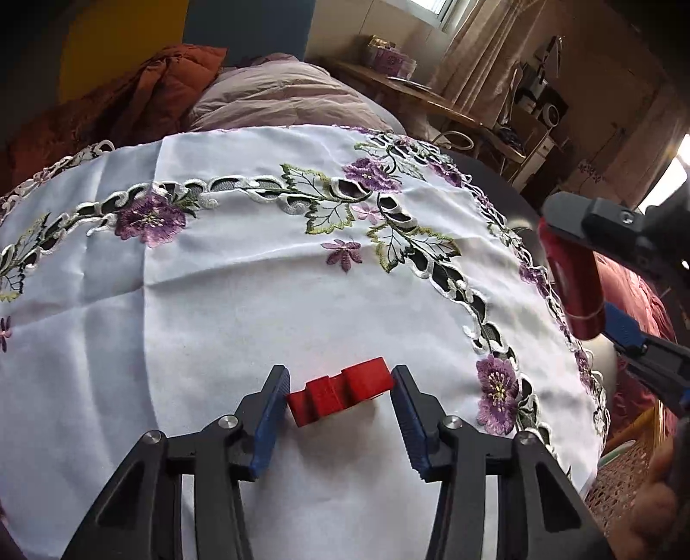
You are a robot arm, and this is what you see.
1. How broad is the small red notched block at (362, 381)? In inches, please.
About 0.6 inches
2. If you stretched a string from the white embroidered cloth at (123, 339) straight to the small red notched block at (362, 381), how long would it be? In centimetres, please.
About 12.3 centimetres
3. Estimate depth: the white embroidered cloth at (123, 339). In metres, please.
About 0.104 metres
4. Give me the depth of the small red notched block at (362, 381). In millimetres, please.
About 104 millimetres
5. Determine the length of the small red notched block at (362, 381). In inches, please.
About 1.8 inches
